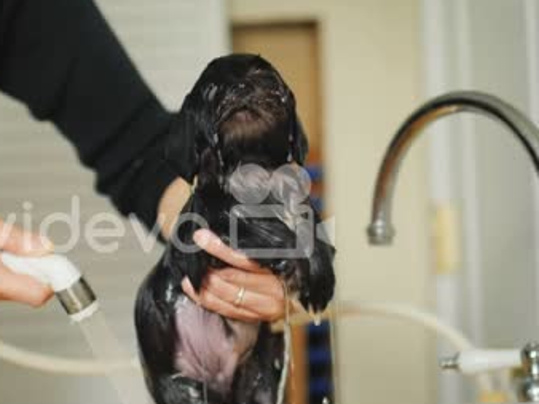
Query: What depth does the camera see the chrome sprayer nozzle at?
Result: Approximately 88.8 centimetres
